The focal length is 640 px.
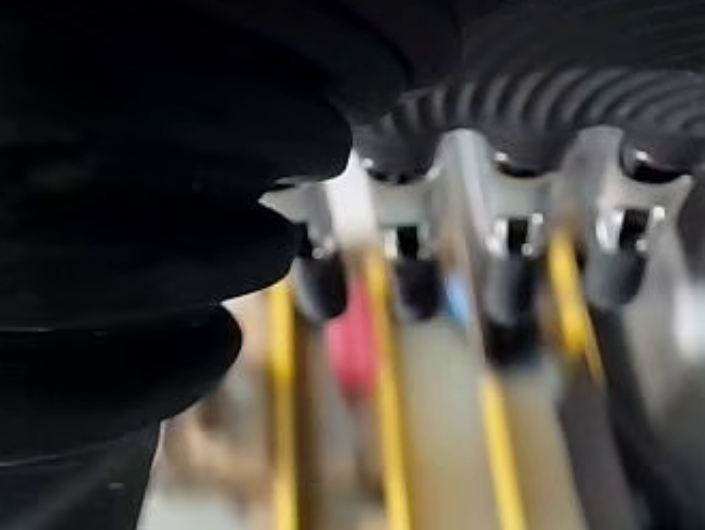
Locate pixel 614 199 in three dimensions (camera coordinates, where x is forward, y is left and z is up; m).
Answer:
(0.152, -0.062, 0.016)

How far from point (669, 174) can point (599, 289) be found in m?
0.048

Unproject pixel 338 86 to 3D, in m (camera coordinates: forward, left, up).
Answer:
(0.068, 0.001, 0.017)

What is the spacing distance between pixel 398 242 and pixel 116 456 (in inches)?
3.40

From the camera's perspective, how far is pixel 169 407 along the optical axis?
3.00 inches

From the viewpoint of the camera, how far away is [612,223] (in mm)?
158

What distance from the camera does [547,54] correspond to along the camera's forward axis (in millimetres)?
90

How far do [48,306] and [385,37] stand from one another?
3.9cm

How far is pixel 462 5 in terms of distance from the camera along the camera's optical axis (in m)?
0.068

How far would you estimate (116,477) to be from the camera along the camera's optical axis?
0.081 metres

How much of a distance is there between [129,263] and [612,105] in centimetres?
8.2

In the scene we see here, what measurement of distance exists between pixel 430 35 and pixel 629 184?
0.092 meters

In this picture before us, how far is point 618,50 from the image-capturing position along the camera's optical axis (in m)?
0.093

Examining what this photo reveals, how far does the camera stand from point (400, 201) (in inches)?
5.26

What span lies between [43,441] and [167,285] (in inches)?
0.82

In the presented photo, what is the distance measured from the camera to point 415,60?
0.230ft

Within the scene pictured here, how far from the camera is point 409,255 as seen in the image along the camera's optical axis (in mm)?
154

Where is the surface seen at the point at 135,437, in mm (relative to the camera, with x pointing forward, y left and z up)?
(77, 26, -21)
